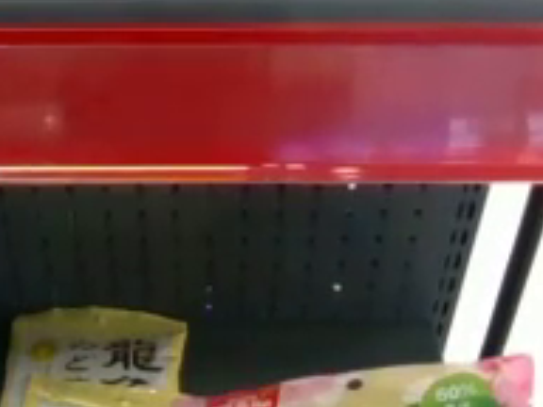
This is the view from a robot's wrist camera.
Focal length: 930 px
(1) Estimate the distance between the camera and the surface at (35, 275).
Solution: ~71.3 cm
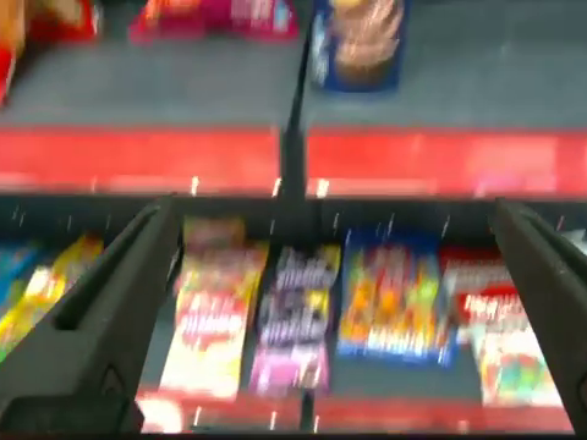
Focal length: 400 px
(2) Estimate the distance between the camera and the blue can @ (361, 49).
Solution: ~25.0 cm
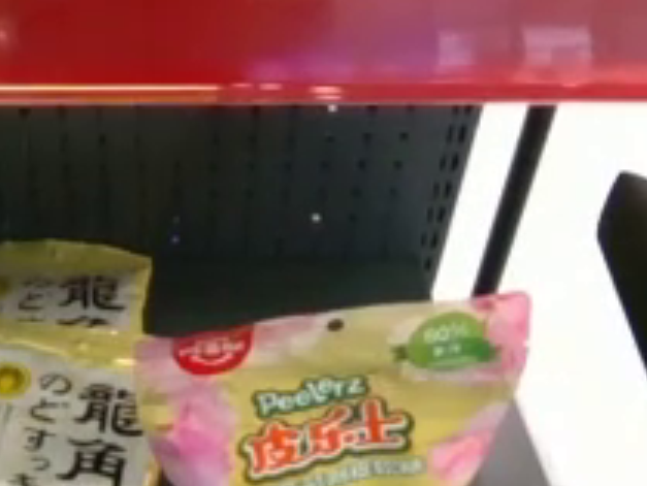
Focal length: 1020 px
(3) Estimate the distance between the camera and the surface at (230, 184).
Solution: ~71.7 cm
